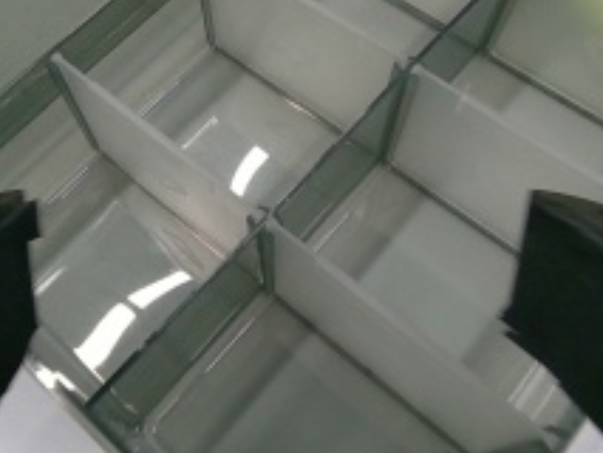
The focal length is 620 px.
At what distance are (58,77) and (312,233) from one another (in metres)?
0.07

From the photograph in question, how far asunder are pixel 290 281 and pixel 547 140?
0.09 m

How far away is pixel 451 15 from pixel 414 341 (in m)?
0.11

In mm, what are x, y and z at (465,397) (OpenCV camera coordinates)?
(30, 32, 118)

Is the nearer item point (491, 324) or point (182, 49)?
point (491, 324)

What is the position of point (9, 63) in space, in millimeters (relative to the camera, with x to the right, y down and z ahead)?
(-93, -52, 186)

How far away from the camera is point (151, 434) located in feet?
0.47

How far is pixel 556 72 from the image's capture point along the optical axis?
0.18 meters

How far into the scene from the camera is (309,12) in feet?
0.48

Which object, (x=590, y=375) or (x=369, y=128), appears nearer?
(x=590, y=375)

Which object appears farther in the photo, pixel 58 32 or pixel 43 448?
pixel 58 32

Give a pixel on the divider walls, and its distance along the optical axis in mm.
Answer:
(157, 151), 137 mm

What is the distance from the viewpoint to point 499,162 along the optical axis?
0.14 meters

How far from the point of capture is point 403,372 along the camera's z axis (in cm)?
13.3

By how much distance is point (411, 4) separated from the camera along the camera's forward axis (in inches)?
7.67

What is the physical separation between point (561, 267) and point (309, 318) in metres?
0.07

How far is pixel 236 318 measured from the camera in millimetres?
154

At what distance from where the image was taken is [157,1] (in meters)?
0.16
